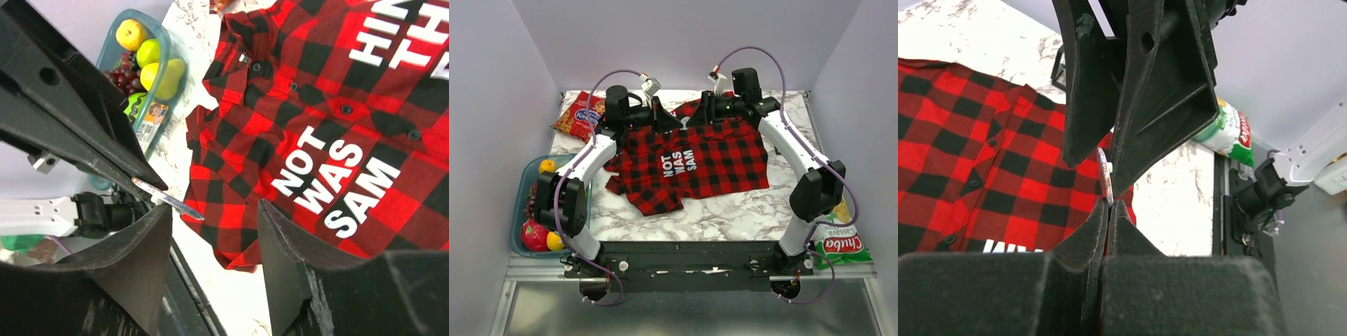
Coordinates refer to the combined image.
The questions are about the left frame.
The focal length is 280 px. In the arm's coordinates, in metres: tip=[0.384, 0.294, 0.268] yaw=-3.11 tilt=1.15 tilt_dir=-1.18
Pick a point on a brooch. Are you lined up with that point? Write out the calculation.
Brooch: at (167, 199)
Where the gripper would land if lowered straight down: (343, 206)
Error right in the image ≈ -0.017 m
Error up in the image ≈ 0.004 m
Image right, in the arm's axes = (cos(yaw), sin(yaw)) = (cos(-3.11), sin(-3.11)) = (-1.000, -0.032)
Image up, in the arm's axes = (-sin(yaw), cos(yaw)) = (0.032, -1.000)
Move = error right · image right + error up · image up = -0.017 · (-1.000, -0.032) + 0.004 · (0.032, -1.000) = (0.017, -0.003) m
Target = tip + move = (0.384, 0.294) + (0.017, -0.003) = (0.401, 0.291) m
Length of the move = √(0.017² + (-0.003)²) = 0.017 m
Lined up (within 0.02 m)? 0.017 < 0.02, so yes
